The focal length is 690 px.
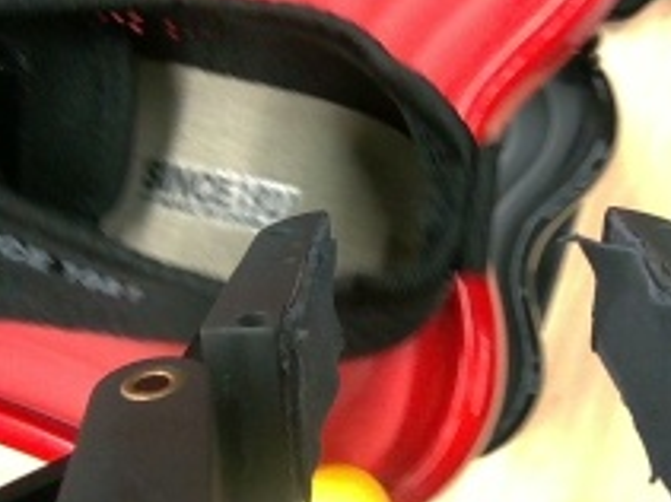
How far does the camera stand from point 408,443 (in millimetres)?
216

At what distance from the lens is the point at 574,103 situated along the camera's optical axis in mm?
424

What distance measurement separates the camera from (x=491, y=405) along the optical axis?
212 millimetres

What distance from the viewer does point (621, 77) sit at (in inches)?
20.43

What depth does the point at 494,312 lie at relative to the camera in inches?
8.35

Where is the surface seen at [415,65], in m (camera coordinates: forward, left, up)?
(0.232, -0.027, 0.062)

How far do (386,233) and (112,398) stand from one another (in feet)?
0.401

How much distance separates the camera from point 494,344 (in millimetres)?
211

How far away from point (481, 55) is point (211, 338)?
0.583ft

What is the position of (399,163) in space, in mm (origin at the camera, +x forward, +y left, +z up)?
(187, -18, 24)

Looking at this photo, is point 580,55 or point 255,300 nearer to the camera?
point 255,300

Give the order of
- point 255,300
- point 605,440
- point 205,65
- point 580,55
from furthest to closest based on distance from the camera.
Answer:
point 605,440
point 580,55
point 205,65
point 255,300

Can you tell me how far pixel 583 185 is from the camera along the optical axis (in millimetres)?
412

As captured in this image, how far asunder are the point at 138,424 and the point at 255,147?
12.6cm

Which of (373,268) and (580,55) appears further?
(580,55)

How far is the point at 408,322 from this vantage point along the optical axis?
19.7cm

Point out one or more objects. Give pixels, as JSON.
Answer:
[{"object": "black shoe", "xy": [62, 166]}]

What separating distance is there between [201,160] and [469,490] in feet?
1.320
